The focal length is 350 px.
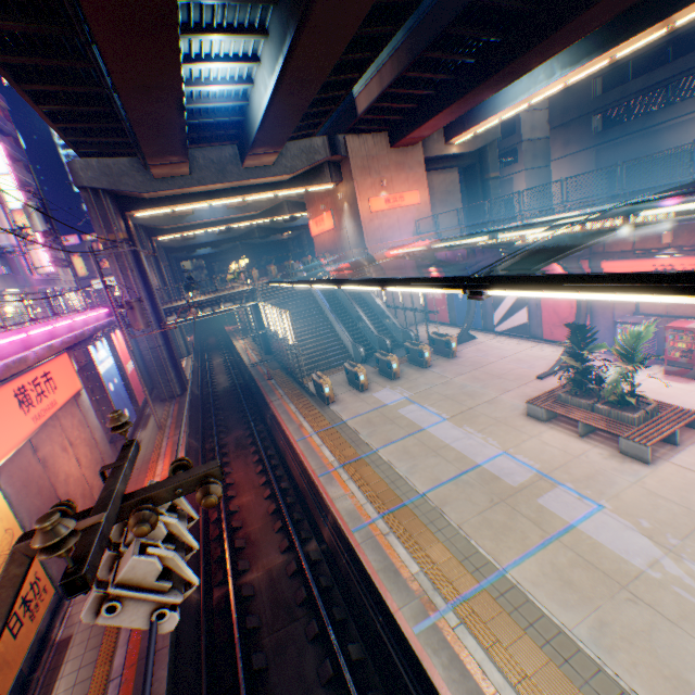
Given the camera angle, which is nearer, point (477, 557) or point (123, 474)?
point (123, 474)

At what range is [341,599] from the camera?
9.03 metres

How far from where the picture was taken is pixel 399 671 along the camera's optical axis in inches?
279

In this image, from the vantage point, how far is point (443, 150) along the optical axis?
2866cm

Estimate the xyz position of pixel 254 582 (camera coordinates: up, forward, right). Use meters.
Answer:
(-6.81, 10.07, -2.69)

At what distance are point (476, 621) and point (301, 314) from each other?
873 inches

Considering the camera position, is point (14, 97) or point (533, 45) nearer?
point (533, 45)

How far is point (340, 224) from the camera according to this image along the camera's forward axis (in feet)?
98.9

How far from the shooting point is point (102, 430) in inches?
592

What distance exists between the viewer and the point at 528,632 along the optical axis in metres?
6.38

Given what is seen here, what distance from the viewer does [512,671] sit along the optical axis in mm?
5867

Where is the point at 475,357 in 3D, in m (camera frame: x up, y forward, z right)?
(-0.59, 19.83, 7.28)

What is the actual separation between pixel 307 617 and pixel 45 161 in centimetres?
10544

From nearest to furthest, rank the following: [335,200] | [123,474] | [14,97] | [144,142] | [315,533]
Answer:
[123,474] < [315,533] < [144,142] < [335,200] < [14,97]

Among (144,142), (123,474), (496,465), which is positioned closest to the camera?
(123,474)

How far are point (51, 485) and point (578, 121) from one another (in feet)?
153

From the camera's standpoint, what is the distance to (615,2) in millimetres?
12820

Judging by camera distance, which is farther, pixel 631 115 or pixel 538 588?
pixel 631 115

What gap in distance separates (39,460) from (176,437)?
8085mm

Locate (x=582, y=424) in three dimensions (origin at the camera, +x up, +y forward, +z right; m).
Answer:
(-2.46, 11.18, 7.56)

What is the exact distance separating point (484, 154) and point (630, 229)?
31.0 meters

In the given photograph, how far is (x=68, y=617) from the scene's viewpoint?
8766mm

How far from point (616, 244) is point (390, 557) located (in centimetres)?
1569
